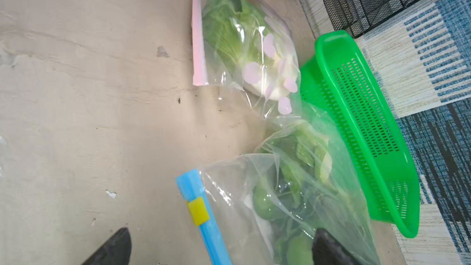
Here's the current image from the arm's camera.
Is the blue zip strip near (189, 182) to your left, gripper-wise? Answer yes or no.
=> Yes.
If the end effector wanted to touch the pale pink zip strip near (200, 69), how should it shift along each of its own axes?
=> 24 millimeters left, 42 millimeters up, 140 millimeters forward.
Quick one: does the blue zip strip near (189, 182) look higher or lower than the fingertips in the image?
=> Higher.
